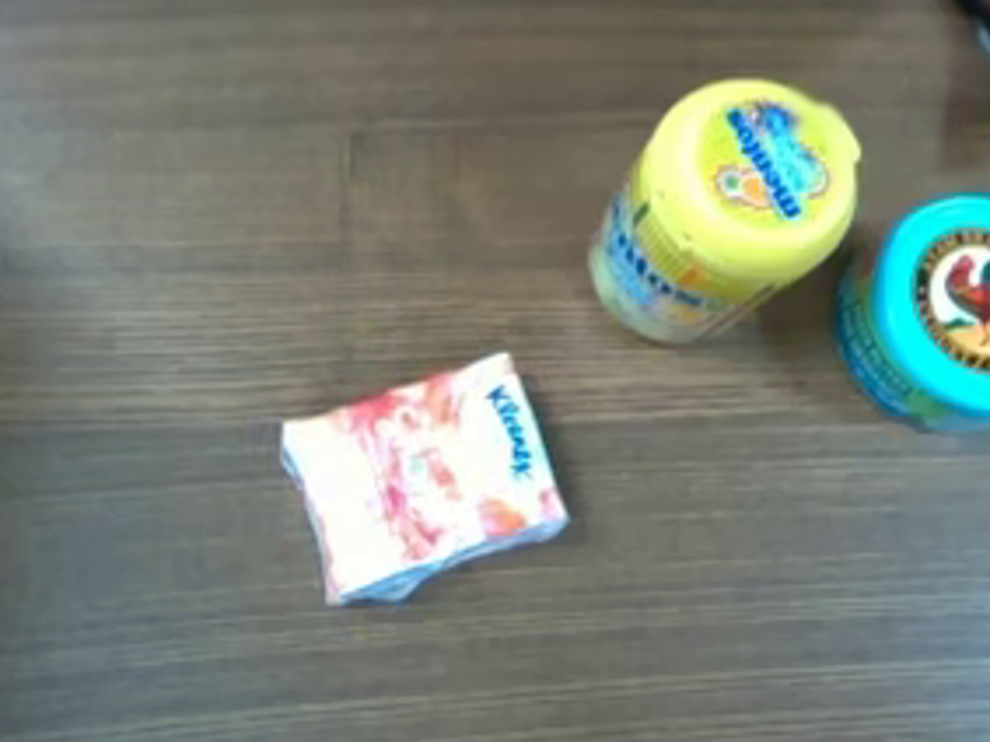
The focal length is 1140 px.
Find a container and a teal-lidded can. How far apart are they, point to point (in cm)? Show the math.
Container: pixel (736, 204), depth ≈ 29.4 cm
Teal-lidded can: pixel (967, 320), depth ≈ 35.7 cm
Difference in the image plane ≈ 9.5 cm
Depth difference = 35.7 - 29.4 = 6.3 cm
Straight-line distance = √(difference in the image plane² + depth difference²) = √(9.5² + 6.3²) = 11.4 cm
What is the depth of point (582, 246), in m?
0.385
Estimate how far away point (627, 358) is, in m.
0.374
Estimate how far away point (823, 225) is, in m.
0.295
